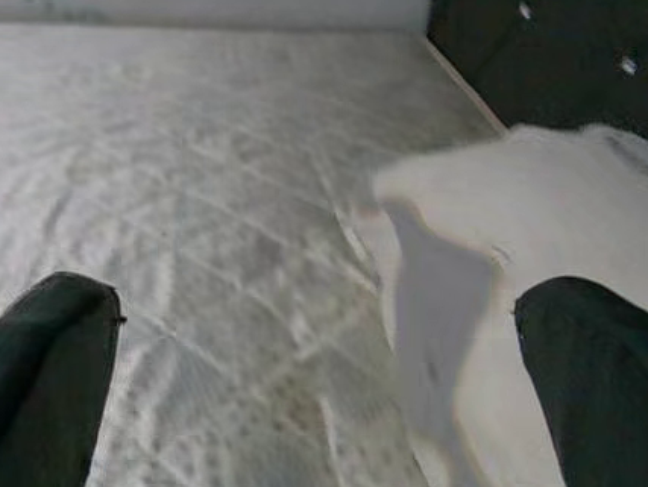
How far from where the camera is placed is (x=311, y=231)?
2.404 ft

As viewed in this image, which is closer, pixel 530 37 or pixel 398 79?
pixel 530 37

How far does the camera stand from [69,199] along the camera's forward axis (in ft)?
2.409

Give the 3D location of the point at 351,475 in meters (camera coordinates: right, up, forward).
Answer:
(0.020, -0.179, 0.474)

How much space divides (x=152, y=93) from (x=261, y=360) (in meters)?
0.626

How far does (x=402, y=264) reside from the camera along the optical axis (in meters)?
0.556

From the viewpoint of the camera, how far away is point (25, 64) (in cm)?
107.6

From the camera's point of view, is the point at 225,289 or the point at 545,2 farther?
the point at 545,2

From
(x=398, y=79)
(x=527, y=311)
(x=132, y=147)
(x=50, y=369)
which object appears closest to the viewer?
(x=50, y=369)

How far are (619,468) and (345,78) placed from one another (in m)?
1.105

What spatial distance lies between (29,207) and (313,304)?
367 millimetres

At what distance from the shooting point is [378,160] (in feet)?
2.928

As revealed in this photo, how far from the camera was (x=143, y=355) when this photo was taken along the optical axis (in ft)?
1.771

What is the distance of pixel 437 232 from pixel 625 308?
447 millimetres

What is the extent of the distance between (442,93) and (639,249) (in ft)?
2.369

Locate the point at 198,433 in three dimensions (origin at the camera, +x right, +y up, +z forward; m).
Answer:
(-0.100, -0.151, 0.479)

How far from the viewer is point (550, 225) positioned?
1.552 feet

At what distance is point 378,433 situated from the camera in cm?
51.0

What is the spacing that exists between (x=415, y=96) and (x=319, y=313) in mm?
591

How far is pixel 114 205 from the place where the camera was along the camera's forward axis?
2.410 ft

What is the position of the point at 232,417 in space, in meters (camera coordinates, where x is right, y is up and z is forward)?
(-0.075, -0.143, 0.497)

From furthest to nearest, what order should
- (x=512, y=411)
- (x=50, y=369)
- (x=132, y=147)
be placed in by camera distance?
(x=132, y=147), (x=512, y=411), (x=50, y=369)

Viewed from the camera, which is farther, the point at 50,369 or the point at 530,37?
the point at 530,37
